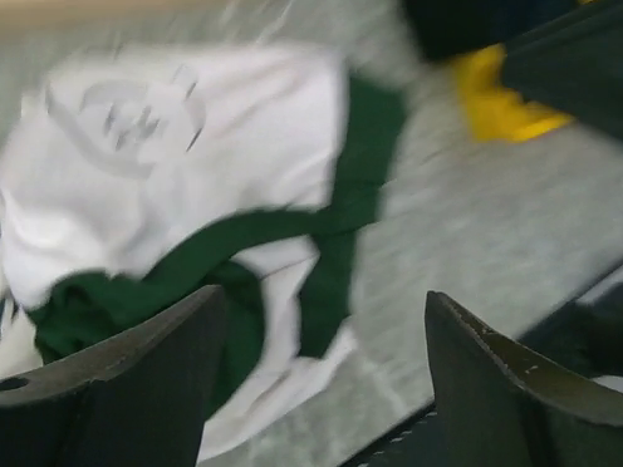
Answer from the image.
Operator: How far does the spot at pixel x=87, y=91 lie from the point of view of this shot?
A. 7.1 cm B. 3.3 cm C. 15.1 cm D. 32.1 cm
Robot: D. 32.1 cm
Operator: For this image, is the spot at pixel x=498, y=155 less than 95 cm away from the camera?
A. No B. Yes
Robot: B. Yes
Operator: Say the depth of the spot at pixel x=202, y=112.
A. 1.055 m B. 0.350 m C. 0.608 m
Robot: B. 0.350 m
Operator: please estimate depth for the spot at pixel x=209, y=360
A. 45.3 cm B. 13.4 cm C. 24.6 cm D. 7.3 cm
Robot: B. 13.4 cm
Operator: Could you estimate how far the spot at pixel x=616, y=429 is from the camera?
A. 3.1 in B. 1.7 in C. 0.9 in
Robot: B. 1.7 in
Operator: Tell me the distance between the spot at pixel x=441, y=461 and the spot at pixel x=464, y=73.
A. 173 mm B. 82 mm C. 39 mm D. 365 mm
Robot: D. 365 mm
